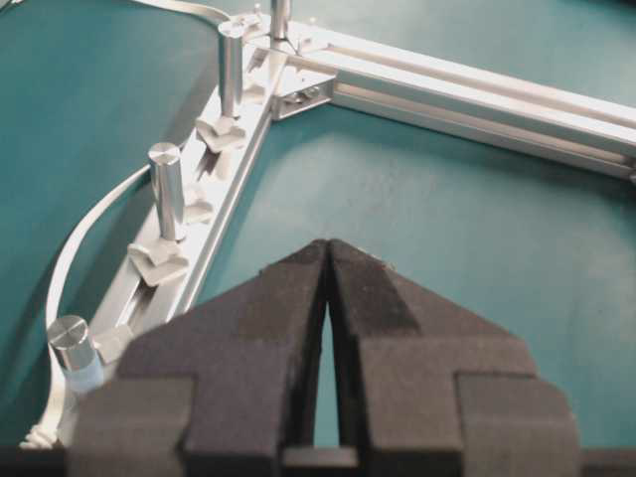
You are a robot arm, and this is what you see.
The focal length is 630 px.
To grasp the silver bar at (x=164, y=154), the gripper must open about 1.1 cm.
